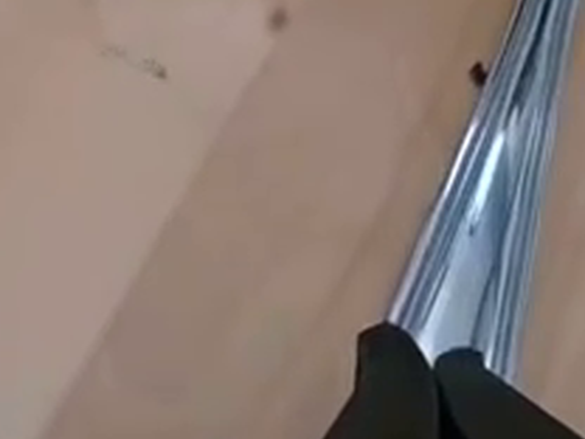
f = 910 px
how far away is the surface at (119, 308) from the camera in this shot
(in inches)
Depth: 4.9 inches.
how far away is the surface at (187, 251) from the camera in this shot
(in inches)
Depth: 5.1 inches.
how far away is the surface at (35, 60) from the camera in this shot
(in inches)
Depth: 5.5 inches.
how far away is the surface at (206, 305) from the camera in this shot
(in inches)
Depth: 5.0 inches.
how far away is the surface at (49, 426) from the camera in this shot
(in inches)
Depth: 4.6 inches.
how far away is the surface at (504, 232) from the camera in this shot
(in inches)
Depth: 5.4 inches.
